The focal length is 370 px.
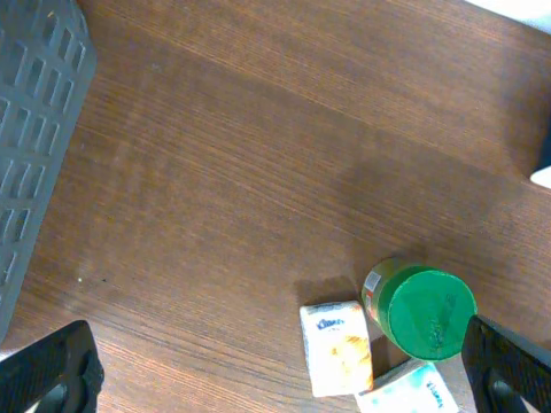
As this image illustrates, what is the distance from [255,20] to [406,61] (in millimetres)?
152

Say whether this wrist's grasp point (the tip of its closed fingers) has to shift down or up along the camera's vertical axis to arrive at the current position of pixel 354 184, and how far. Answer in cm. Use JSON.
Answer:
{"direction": "up", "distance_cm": 5.5}

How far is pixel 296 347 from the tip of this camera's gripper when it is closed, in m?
0.27

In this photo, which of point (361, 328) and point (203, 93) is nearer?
point (361, 328)

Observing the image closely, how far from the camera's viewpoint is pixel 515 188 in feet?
1.16

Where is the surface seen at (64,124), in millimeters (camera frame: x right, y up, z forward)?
(-185, 72, 329)

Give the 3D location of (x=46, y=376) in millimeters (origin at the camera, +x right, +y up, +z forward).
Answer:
(-47, -35, 77)

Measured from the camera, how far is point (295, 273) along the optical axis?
35.0 centimetres

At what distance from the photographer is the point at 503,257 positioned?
0.35m

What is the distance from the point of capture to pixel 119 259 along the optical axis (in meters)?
0.35

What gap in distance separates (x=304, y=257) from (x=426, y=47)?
0.23 metres

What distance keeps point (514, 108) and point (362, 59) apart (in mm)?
157

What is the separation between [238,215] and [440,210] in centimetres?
19.2

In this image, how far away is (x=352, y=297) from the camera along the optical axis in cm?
34.9

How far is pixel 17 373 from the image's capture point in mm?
69

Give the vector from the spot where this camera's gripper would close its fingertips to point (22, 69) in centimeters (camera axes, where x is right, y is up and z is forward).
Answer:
(-16.4, 12.3, 14.7)

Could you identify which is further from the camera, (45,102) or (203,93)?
(203,93)

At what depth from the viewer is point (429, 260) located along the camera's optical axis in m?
0.35

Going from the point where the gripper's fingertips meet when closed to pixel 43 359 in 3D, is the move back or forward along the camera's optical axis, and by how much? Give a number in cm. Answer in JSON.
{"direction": "back", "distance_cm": 1.9}

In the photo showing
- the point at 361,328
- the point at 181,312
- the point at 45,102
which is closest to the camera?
the point at 45,102

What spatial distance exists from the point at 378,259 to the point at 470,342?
26.2 centimetres

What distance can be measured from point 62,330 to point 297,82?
31.7 centimetres

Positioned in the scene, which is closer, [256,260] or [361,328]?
[361,328]

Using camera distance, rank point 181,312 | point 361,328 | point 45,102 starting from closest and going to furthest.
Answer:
point 45,102
point 361,328
point 181,312

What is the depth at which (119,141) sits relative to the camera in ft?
1.16

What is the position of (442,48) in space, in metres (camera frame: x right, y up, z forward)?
(0.163, 0.154, 0.358)

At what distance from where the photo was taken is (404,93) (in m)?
0.36
